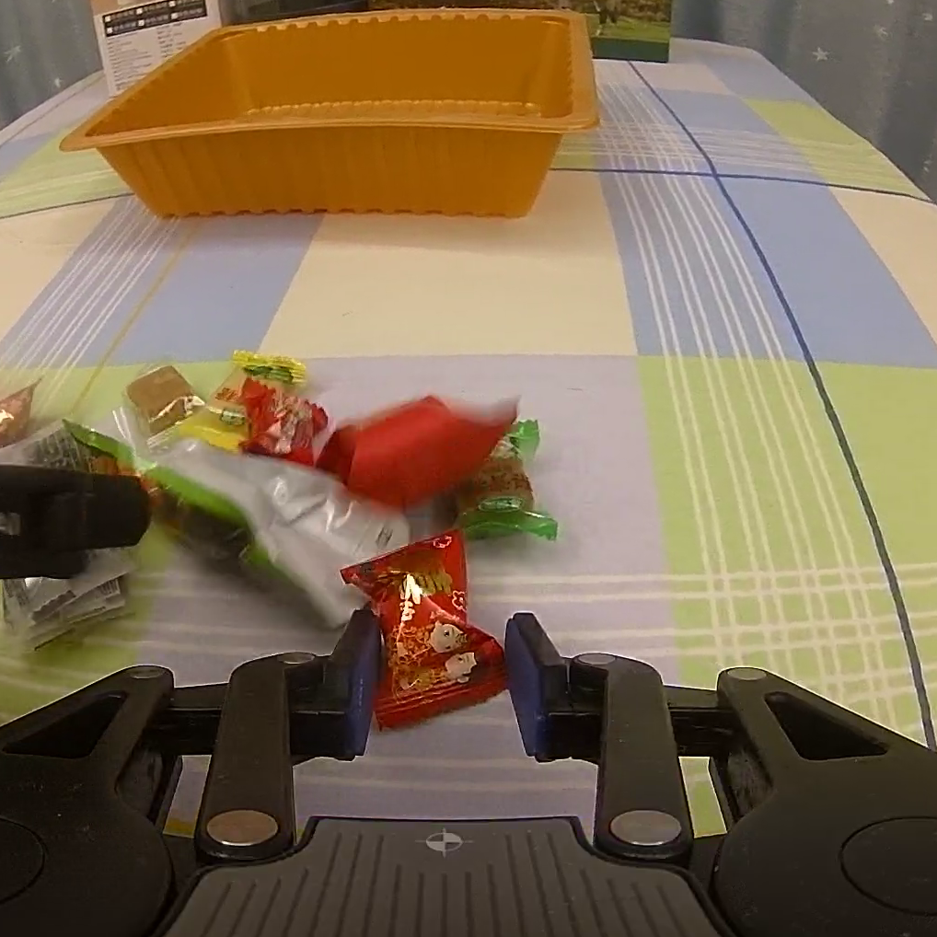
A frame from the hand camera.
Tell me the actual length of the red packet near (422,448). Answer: 0.050m
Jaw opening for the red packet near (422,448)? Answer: 0.025m
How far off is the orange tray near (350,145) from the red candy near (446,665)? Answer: 0.244m
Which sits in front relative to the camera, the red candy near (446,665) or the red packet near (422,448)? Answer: the red candy
